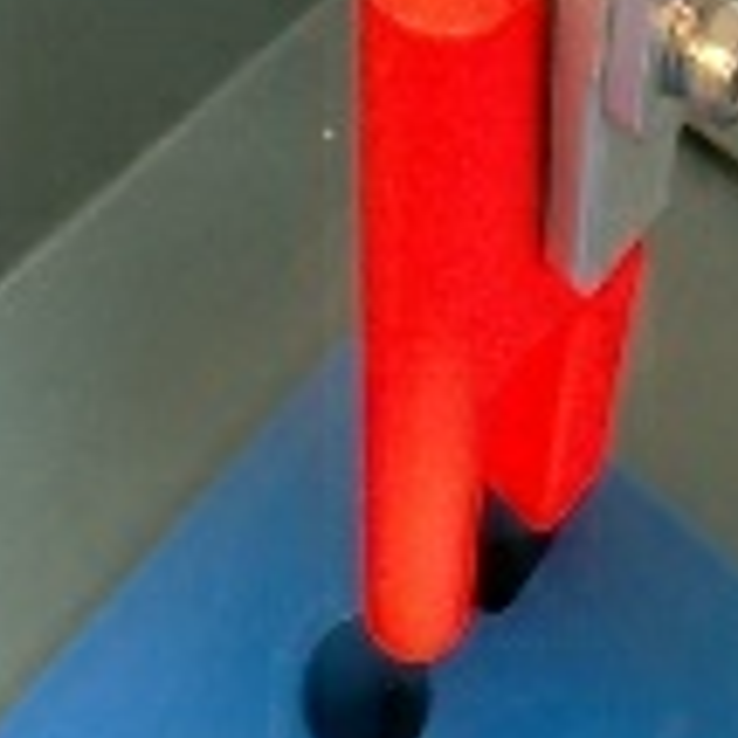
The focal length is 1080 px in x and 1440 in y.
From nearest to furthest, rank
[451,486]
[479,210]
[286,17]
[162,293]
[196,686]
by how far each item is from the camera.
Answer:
[479,210]
[451,486]
[196,686]
[162,293]
[286,17]

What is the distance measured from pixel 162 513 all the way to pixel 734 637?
138 millimetres

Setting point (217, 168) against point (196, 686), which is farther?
point (217, 168)

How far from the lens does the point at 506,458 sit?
189 millimetres

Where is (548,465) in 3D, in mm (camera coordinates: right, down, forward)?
(31, 13, 185)

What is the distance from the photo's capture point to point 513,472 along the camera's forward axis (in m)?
0.190

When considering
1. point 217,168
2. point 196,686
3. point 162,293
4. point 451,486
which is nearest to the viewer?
point 451,486

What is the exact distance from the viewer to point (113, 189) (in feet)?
1.043

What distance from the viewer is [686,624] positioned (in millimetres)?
194

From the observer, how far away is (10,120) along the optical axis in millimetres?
291

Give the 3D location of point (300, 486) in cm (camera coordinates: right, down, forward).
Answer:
(-1.3, 1.7, 21.0)

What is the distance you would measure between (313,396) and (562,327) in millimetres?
71

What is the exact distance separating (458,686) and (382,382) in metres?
0.057

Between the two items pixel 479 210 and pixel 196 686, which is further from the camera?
pixel 196 686

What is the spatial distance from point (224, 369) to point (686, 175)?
5.70 inches

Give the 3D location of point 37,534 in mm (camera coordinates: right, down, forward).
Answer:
(-78, 29, 263)

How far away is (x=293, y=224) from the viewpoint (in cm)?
31.1

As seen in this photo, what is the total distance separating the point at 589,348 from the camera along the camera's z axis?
0.562 ft

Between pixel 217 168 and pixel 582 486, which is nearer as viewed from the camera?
pixel 582 486

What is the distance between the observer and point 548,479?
0.187 m

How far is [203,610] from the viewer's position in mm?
197

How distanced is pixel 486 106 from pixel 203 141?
0.711ft

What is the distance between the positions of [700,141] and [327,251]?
12.0cm
